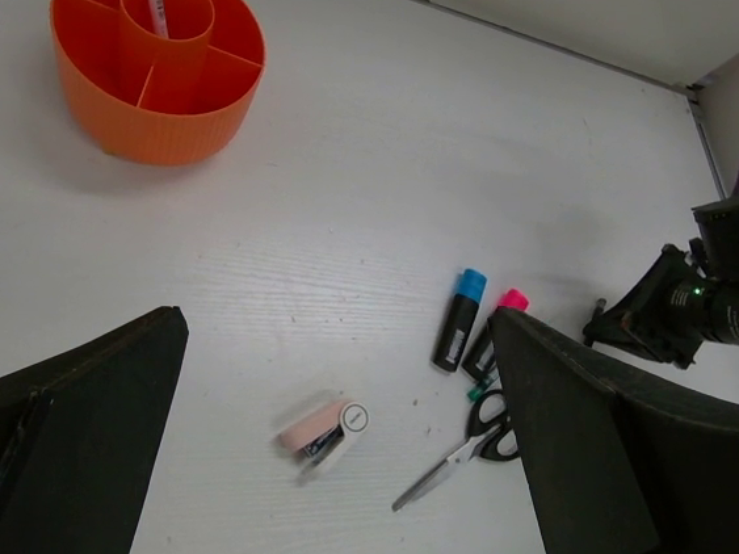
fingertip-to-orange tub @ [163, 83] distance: 0.302 m
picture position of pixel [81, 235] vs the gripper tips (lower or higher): Higher
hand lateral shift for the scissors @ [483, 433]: Right by 0.121 m
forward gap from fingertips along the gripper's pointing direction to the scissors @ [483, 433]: 0.089 m
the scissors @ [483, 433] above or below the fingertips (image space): Below
